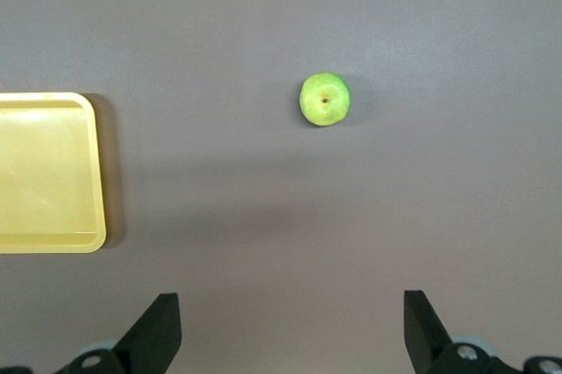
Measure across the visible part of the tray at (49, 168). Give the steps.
Physical size: about 26.3 cm
Edge pixels: (54, 93), (54, 252)
Apparent size = 252 - 93 = 159 px
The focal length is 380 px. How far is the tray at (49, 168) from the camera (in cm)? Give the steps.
Depth = focal length * physical size / apparent size = 380 * 26.3 / 159 = 62.9 cm
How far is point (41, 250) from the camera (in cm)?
63.0
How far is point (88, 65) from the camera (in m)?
0.608
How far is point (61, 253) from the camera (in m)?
0.661
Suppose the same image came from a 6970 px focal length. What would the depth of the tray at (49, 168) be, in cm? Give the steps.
Depth = focal length * physical size / apparent size = 6970 * 26.3 / 159 = 1152.9 cm
